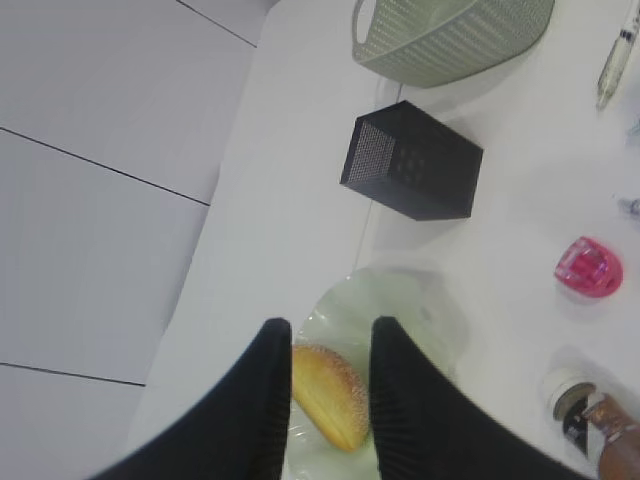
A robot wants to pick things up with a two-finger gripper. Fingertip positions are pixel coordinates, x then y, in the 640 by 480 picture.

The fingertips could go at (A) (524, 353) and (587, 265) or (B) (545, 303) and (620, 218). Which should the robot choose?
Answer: B

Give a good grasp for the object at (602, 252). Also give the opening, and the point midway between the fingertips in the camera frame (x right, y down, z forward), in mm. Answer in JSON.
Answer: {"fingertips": [[572, 306], [618, 234]], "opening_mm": 59, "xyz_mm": [196, 34, 354]}

